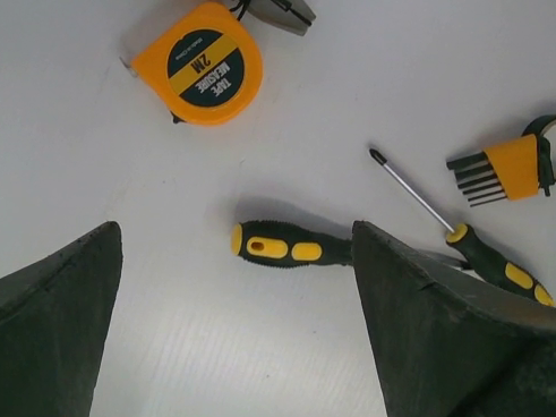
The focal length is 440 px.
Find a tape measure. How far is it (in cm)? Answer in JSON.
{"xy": [202, 66], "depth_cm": 23.1}
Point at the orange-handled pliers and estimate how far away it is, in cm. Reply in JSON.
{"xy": [278, 3], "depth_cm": 23.7}
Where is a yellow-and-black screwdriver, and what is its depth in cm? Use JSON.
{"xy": [496, 270], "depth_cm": 26.3}
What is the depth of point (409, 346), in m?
0.101
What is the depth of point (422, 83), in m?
0.265
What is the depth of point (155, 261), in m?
0.260
